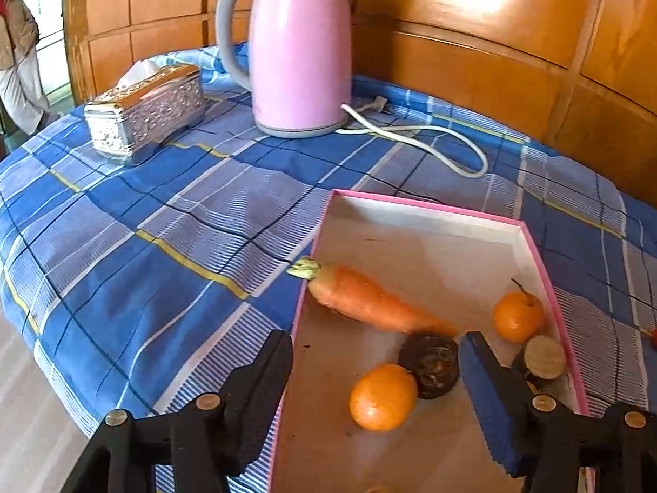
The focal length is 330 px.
[request] The length of the carrot is what, in centimeters?
[reply] 11
[request] which is nearer, the silver tissue box or the carrot
[reply] carrot
[request] Distance of the pink-rimmed rectangular tray from the lens, in centimeters?
[reply] 29
[request] Measured side to side, is the carrot larger than 1 cm?
[reply] Yes
